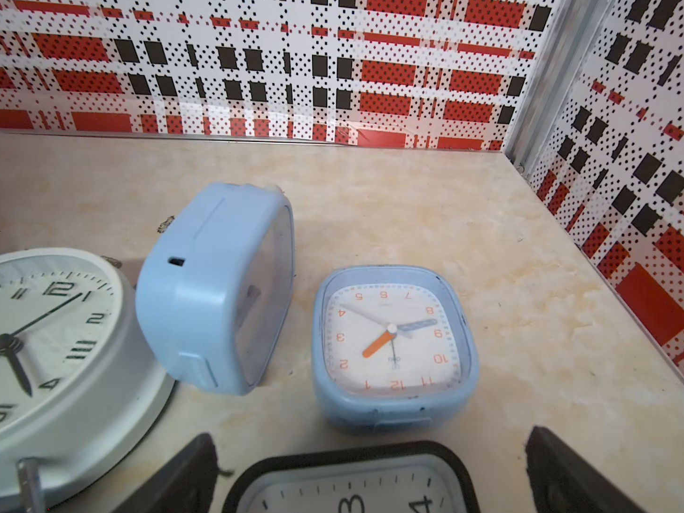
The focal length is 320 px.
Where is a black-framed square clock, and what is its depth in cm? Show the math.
Position in the image: (351, 509)
Edge pixels: (226, 500), (477, 501)
Size in the image = √((477 - 226)² + (501 - 500)²) = 251 px
Physical size ≈ 9.8 cm
Distance from the camera = focal length × physical size / size in the image = 320 × 9.8 / 251 = 12.5 cm
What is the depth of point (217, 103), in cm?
41.2
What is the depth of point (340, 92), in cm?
41.5
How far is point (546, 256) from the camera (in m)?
0.29
